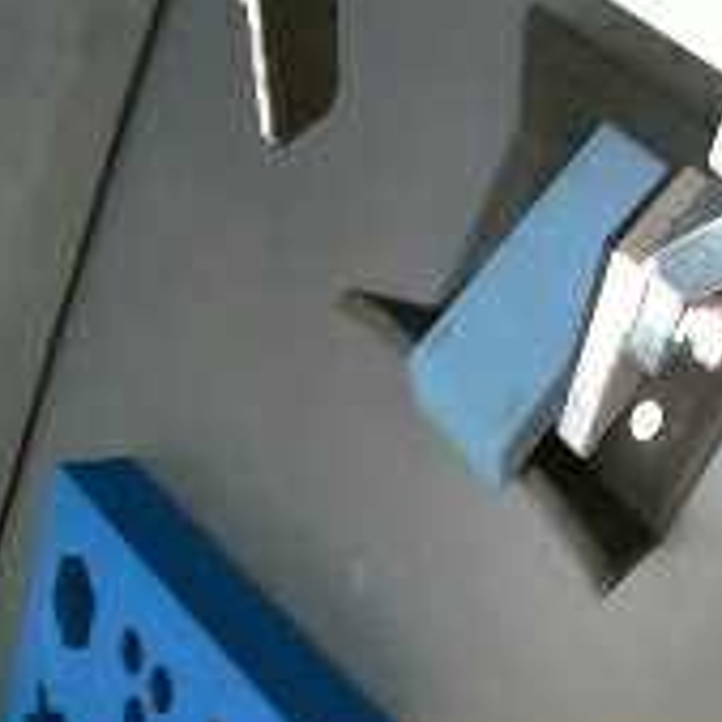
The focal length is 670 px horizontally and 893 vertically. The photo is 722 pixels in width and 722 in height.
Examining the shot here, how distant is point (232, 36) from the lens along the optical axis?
0.394 metres

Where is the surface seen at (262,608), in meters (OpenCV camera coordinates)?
(-0.052, 0.100, 0.358)

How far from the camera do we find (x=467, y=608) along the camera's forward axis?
11.73 inches

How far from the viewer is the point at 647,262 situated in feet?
0.323

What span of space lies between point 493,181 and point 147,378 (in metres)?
0.249

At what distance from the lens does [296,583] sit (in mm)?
355

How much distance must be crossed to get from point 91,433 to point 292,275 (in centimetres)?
19.4

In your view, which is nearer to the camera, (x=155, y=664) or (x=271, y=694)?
(x=271, y=694)

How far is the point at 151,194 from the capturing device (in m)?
0.433

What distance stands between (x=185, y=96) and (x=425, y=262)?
0.629 feet

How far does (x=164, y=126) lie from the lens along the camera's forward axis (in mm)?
427

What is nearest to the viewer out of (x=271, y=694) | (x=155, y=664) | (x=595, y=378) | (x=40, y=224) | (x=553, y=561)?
(x=595, y=378)

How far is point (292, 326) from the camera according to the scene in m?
0.362

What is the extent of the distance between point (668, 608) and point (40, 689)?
35.7 centimetres

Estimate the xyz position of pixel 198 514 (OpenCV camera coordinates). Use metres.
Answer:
(-0.096, 0.069, 0.400)

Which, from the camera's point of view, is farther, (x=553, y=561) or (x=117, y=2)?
(x=117, y=2)

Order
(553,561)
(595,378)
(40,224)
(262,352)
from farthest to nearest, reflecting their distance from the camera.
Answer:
(40,224) > (262,352) > (553,561) > (595,378)

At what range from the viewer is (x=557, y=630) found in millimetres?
274

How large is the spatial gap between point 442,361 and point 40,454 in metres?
0.392

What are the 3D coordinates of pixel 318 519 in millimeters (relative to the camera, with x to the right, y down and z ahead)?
(-22, 62, 348)

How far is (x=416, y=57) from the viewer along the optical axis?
12.65 inches

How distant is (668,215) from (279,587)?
0.979ft

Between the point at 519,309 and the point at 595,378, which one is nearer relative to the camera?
the point at 595,378
